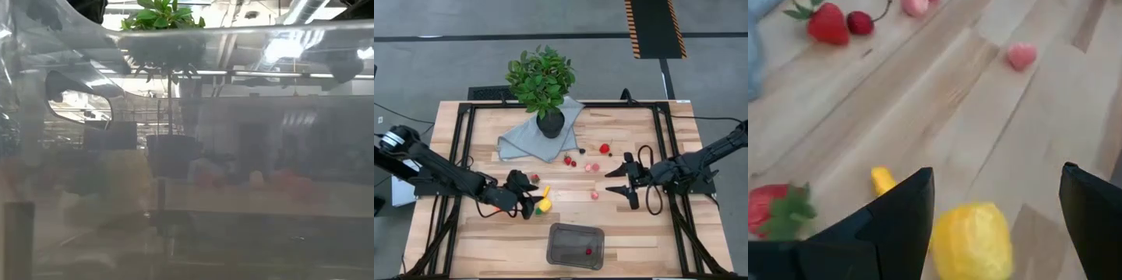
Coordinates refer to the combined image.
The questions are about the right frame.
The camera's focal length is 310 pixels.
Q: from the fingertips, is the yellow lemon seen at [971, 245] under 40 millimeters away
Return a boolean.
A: false
